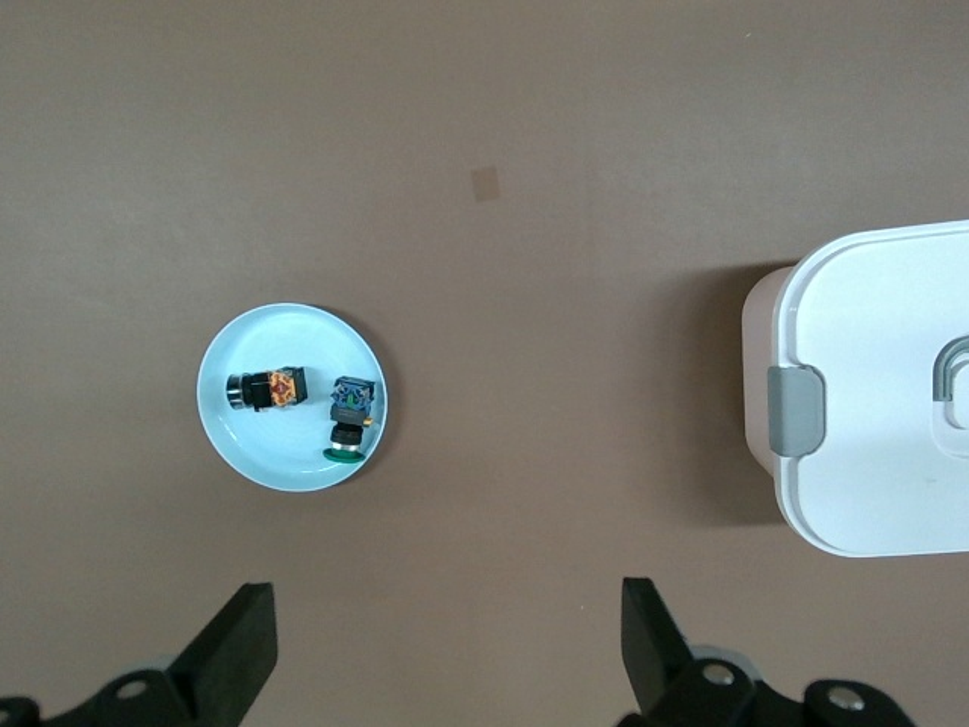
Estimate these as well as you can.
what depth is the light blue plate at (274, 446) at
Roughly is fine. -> 59 centimeters from the camera.
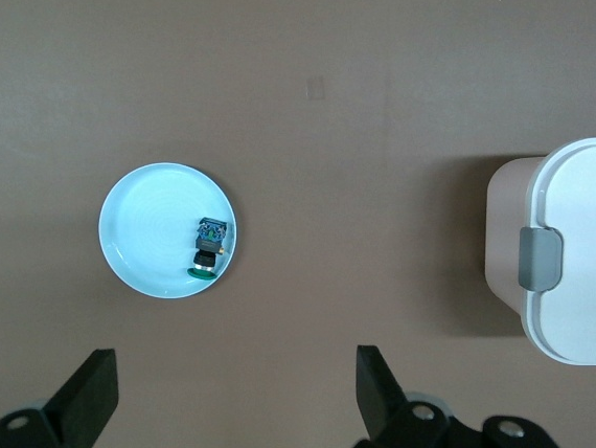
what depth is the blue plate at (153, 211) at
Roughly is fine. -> 56 centimeters from the camera.
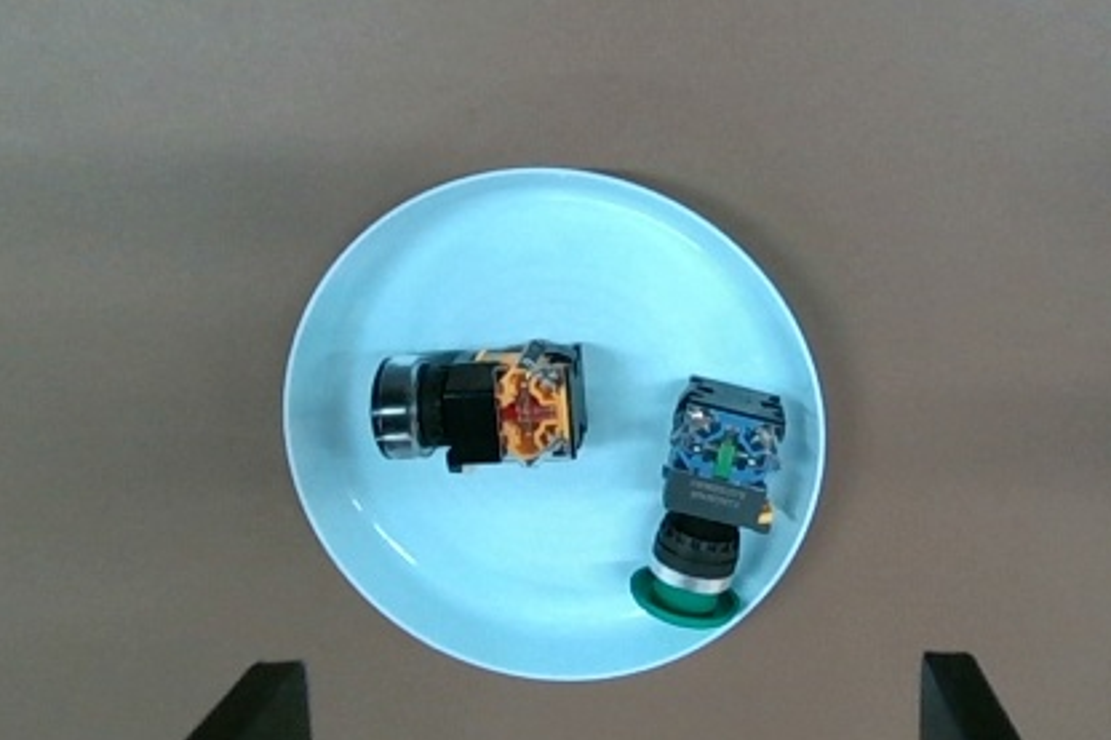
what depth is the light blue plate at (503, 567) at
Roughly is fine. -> 38 centimeters from the camera.
